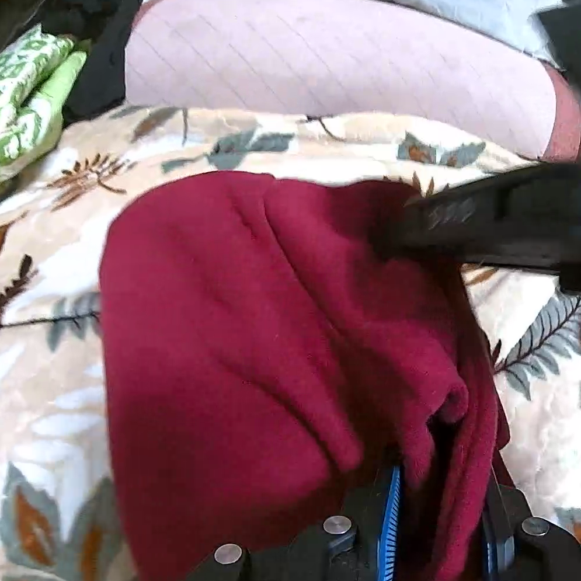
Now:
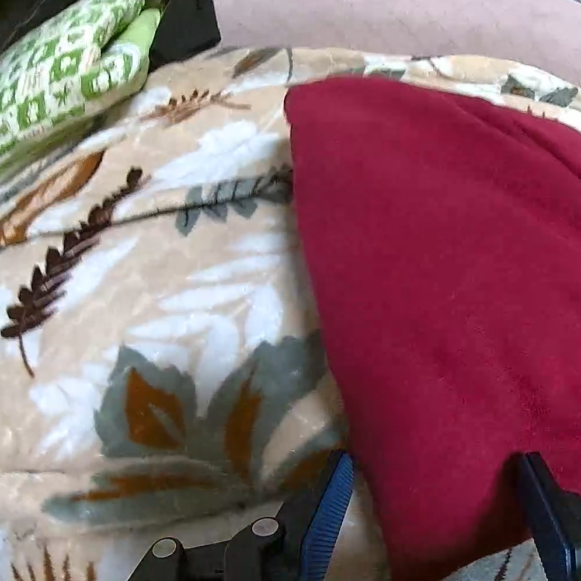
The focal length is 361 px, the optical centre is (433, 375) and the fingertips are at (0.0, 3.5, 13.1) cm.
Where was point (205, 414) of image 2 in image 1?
[67, 539]
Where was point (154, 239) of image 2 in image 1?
[32, 350]
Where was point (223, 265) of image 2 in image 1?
[79, 392]
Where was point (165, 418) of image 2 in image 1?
[42, 537]
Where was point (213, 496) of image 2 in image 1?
out of view
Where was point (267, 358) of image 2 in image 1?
[108, 494]
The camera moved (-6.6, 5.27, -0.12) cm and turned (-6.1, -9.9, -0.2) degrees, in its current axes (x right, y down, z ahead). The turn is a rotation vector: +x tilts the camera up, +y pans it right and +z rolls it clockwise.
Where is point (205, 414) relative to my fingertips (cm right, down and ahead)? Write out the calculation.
Same point in image 1: (67, 539)
Lens distortion: too large to triangulate
Estimated depth ≈ 13.1 cm
Right of the camera ≈ -9.7 cm
Down from the camera ≈ 1.7 cm
From the fingertips = (right, down, depth) - fingertips = (-9.7, 1.7, 13.1) - (0.0, 3.5, 13.1) = (-9.7, -1.8, 0.0) cm
Between the fingers? no
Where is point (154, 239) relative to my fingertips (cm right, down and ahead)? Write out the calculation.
Same point in image 1: (32, 350)
Lens distortion: too large to triangulate
Estimated depth ≈ 16.1 cm
Right of the camera ≈ -17.2 cm
Down from the camera ≈ -8.4 cm
From the fingertips = (right, down, depth) - fingertips = (-17.2, -8.4, 16.1) - (0.0, 3.5, 13.1) = (-17.2, -11.9, 3.0) cm
Between the fingers? no
